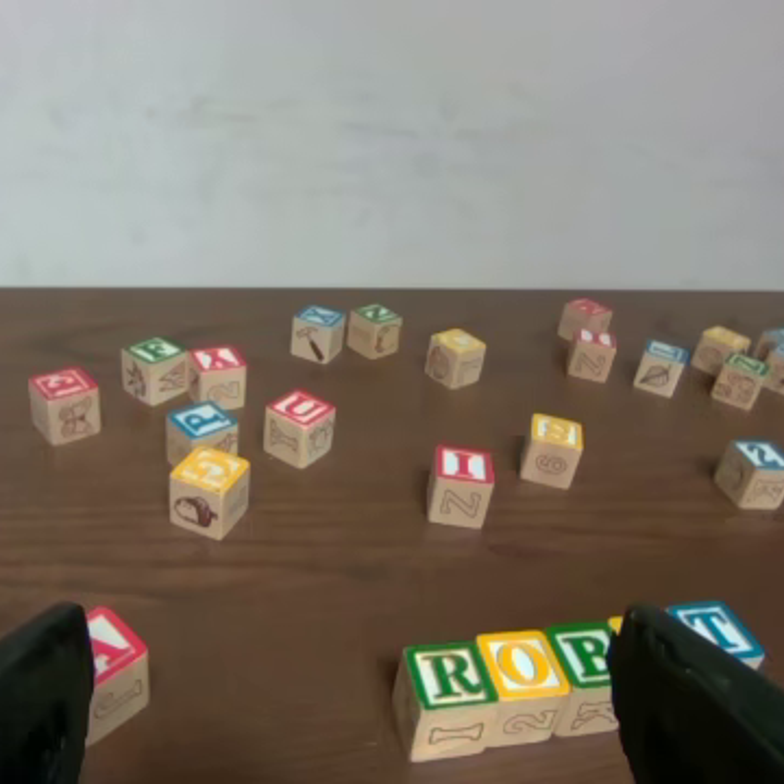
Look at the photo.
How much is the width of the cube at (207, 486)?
1.5 inches.

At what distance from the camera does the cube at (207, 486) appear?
13.3 inches.

